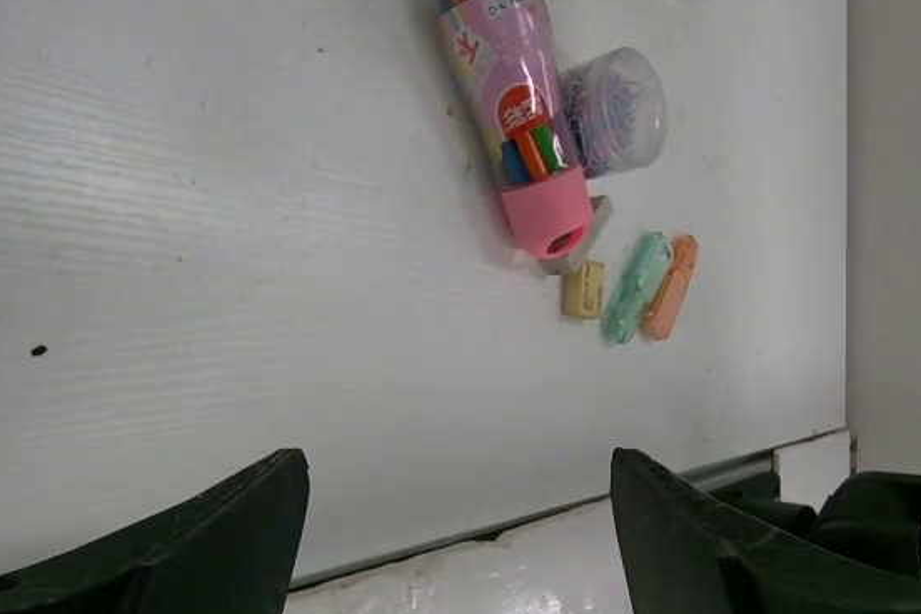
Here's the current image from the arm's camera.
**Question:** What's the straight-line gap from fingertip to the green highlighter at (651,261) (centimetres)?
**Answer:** 31

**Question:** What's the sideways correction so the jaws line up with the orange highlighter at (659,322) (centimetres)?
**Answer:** right 12

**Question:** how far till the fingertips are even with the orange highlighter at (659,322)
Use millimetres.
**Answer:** 221

